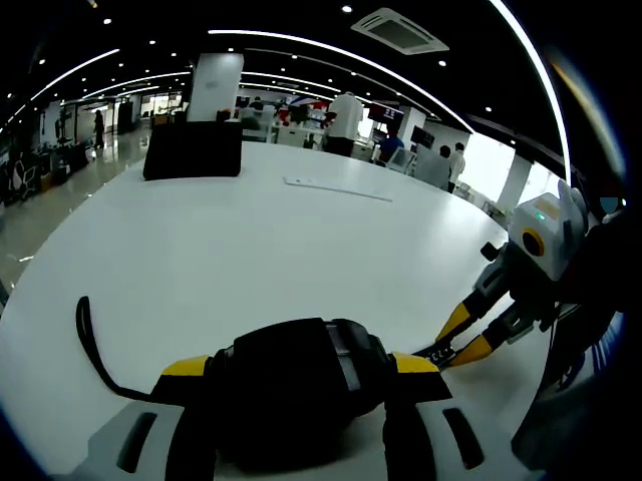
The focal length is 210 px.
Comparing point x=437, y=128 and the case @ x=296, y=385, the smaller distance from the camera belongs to the case @ x=296, y=385.
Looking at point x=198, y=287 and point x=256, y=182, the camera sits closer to point x=198, y=287.
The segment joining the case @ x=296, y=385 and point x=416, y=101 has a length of 264.2 inches.
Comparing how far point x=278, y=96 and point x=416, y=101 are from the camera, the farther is point x=278, y=96.
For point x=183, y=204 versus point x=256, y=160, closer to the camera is point x=183, y=204.
